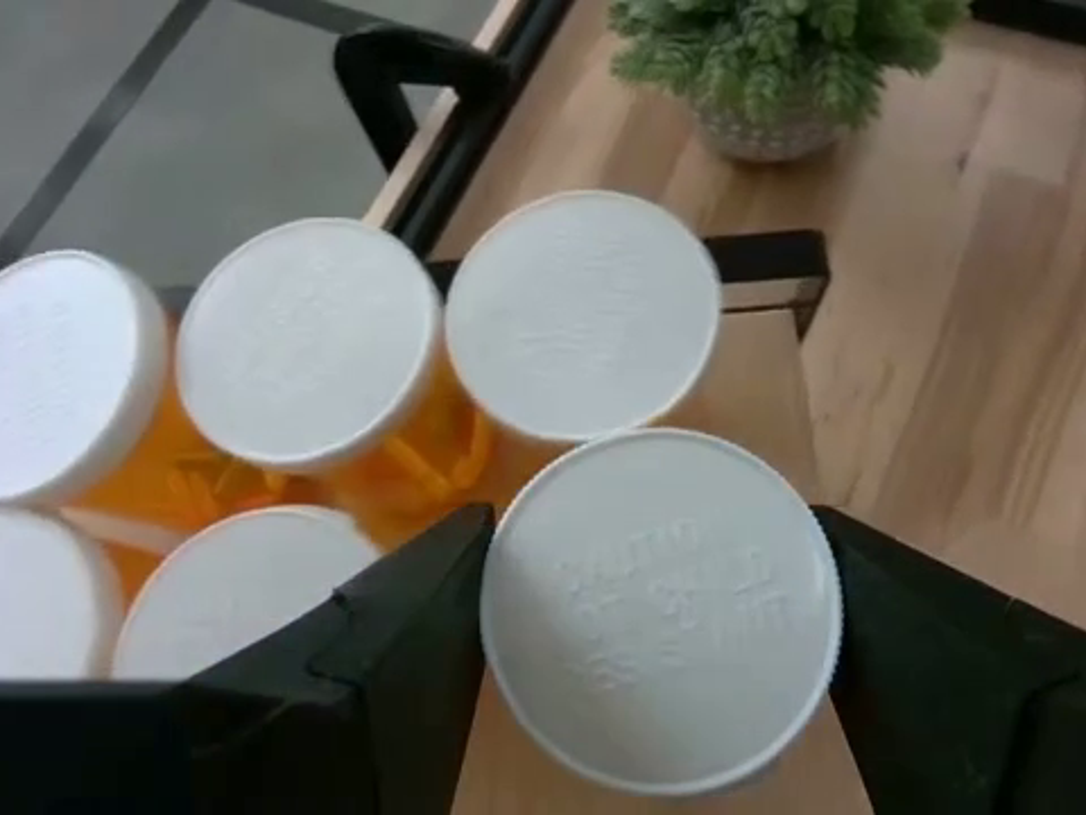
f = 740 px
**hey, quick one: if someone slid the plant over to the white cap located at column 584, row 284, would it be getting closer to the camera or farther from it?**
closer

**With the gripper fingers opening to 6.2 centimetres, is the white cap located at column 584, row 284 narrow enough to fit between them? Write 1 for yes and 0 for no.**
1

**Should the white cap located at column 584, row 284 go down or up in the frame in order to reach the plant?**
up

